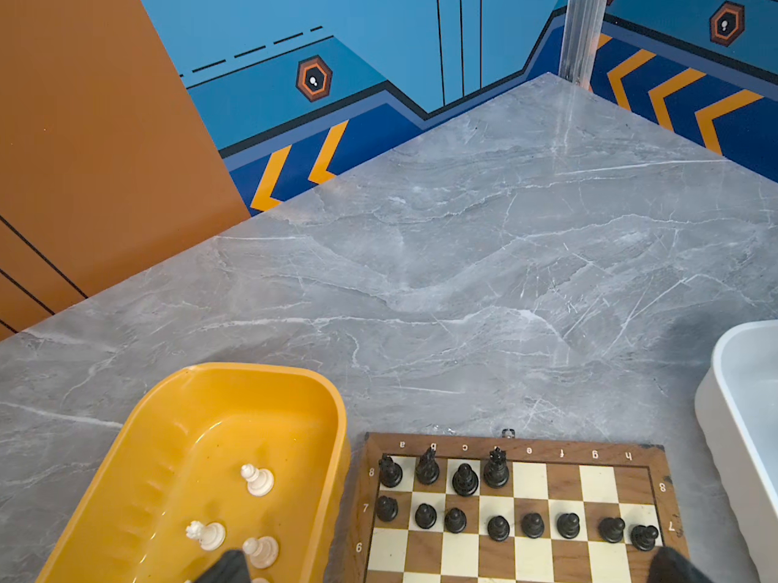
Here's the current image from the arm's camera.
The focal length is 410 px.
1. Could the gripper sweep through the whole right half of the photo and hit the part of the yellow tray at [226, 415]?
no
2. If each half of the frame held a separate inventory, which half's inventory, right or left, would be missing the yellow tray at [226, 415]?
right
